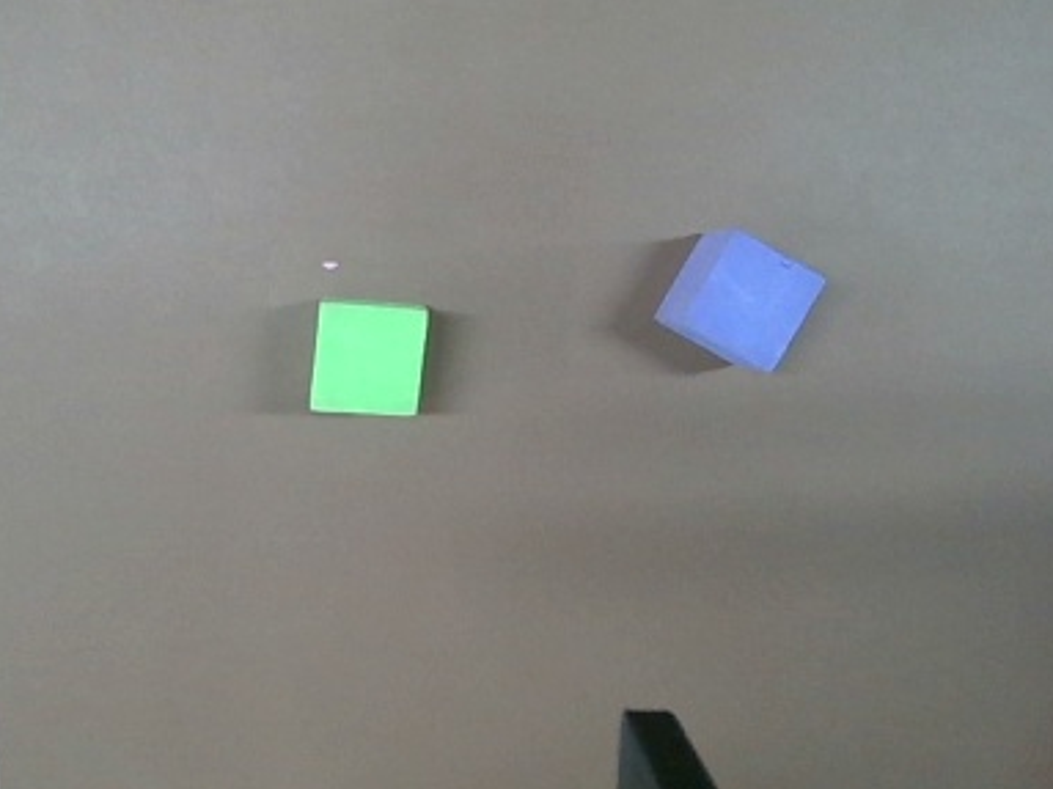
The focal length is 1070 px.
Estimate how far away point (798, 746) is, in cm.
66.6
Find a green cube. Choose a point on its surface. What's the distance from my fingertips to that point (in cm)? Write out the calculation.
Where the fingertips would meet: at (307, 763), depth ~ 16.4 cm
Green cube: at (369, 361), depth ~ 58.9 cm
Ahead = object depth - fingertip depth = 58.9 - 16.4 = 42.5 cm
Right of the fingertips ~ 0.8 cm
Down from the fingertips ~ -6.2 cm
Distance = sqrt(ahead**2 + right**2 + down**2) = sqrt(42.5**2 + 0.8**2 + (-6.2)**2) = 43.0 cm
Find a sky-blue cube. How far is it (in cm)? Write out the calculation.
Pixel: (740, 295)
Edges: (684, 267), (797, 330)
Span in pixels = sqrt((797 - 684)**2 + (330 - 267)**2) = 129 px
Actual span ~ 7.0 cm
Distance = focal length * actual span / span in pixels = 1070 * 7.0 / 129 = 58.1 cm
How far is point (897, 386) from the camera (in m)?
0.646
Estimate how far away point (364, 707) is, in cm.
66.7
